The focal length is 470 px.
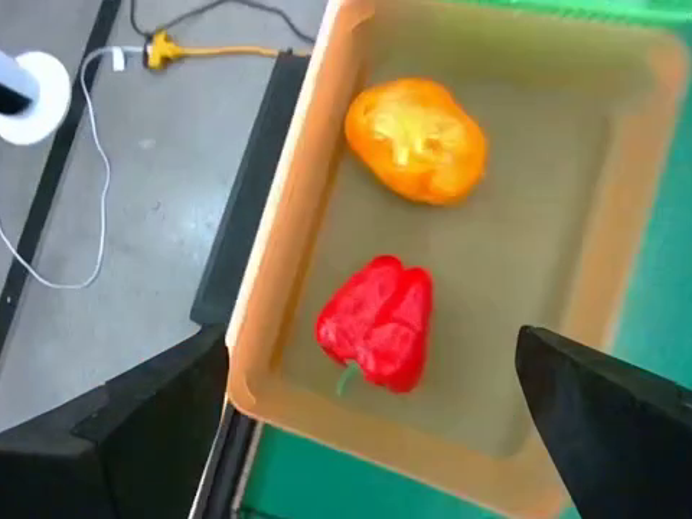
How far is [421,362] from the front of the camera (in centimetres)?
25.9

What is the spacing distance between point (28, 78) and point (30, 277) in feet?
1.99

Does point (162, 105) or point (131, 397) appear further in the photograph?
point (162, 105)

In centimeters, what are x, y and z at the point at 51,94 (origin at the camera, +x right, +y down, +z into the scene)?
(-90.6, -50.7, 140.0)

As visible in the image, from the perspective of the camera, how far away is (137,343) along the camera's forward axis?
1.27m

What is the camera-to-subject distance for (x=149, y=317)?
1275 mm

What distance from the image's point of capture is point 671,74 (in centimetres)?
23.9

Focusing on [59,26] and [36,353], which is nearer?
[36,353]

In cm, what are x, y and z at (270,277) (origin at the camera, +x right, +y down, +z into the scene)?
(-4.6, 1.1, 28.4)

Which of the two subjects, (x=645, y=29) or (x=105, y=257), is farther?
(x=105, y=257)

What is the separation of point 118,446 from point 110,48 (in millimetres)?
1635

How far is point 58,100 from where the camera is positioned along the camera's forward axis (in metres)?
1.39

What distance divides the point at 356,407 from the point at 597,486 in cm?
23.3

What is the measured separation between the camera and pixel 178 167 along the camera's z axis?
130.2 cm

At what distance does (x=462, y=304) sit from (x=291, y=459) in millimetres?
156

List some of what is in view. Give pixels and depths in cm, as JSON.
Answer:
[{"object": "orange pepper", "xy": [417, 137], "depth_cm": 26.3}, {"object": "red pepper", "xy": [375, 325], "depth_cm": 25.3}]

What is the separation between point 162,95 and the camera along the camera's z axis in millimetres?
1336

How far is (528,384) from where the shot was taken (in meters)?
0.10
